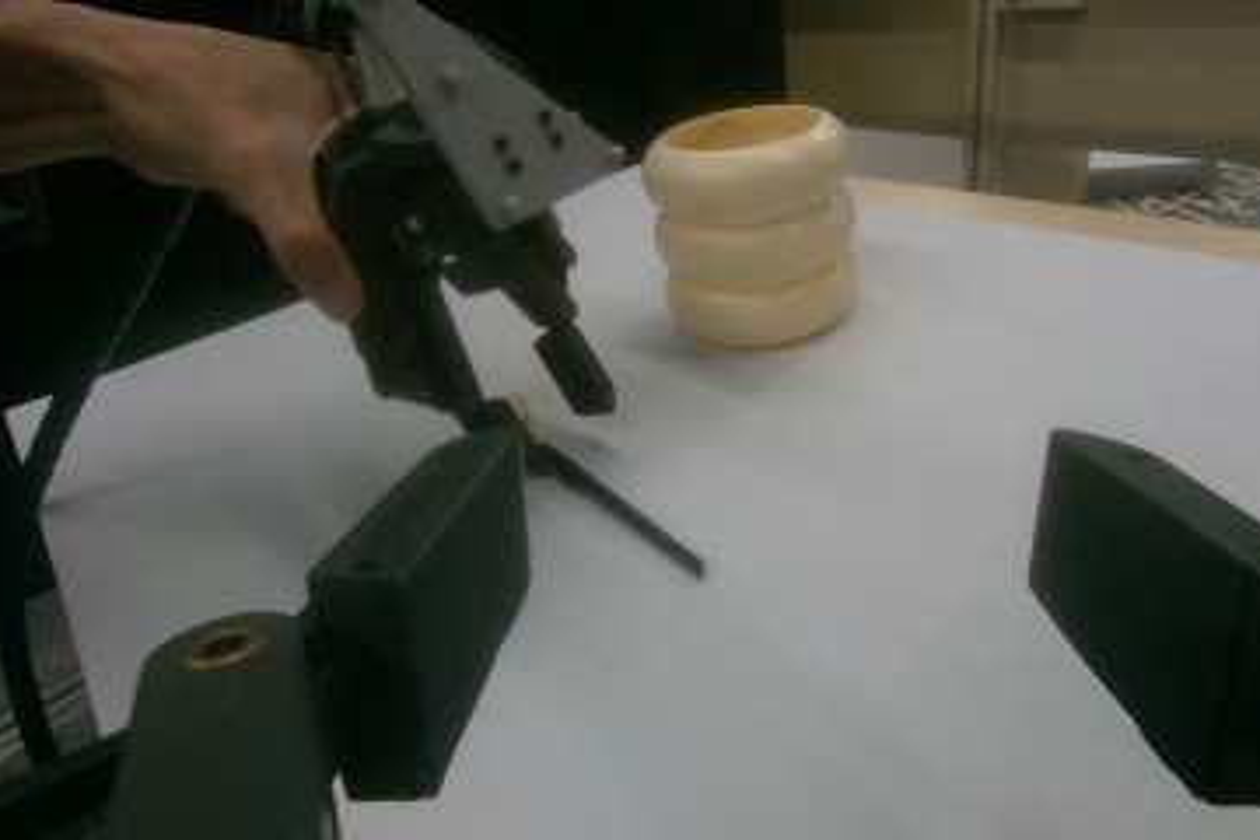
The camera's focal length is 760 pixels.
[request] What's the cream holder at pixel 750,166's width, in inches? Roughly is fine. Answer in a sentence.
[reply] A gripper closing on the cream holder at pixel 750,166 needs an opening of about 4 in.
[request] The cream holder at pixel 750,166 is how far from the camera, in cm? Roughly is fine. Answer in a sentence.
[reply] The distance between the lens and the cream holder at pixel 750,166 is 33 cm.
